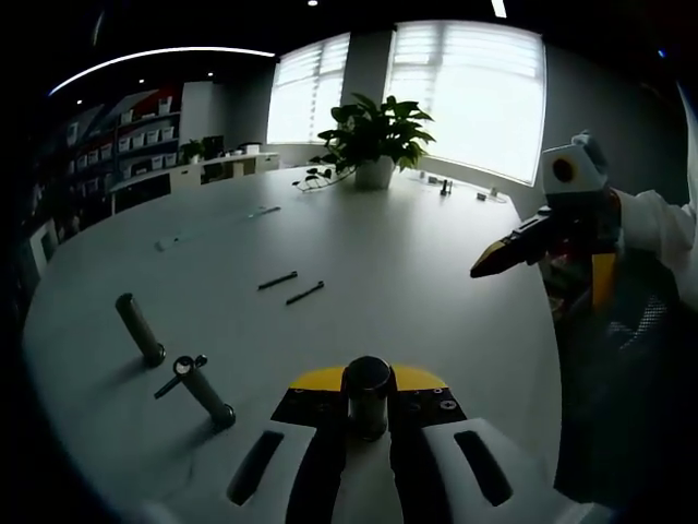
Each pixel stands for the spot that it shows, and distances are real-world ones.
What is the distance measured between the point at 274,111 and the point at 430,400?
14.572 ft

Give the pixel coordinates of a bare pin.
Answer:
[140,329]

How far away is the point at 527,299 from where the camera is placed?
0.278 metres

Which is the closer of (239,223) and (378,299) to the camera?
(378,299)

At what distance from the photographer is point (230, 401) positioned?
12.4 cm

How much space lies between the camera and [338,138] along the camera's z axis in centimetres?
68.9

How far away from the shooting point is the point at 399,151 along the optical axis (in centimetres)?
67.0

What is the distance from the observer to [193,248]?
30.2cm

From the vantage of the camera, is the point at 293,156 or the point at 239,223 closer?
the point at 239,223

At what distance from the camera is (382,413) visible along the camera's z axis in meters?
0.109

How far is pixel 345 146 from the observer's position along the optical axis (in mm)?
708

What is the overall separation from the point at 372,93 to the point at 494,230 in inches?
99.33

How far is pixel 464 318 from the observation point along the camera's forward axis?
236mm

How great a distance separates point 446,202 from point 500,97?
1.906 m

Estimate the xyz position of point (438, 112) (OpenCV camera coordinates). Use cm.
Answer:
(78.0, -160.8, 193.3)

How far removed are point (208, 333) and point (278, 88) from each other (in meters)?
4.410

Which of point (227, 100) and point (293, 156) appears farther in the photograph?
point (227, 100)

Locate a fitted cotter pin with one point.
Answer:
(167, 385)

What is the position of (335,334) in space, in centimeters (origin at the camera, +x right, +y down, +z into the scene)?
(-2.6, 6.1, 20.0)
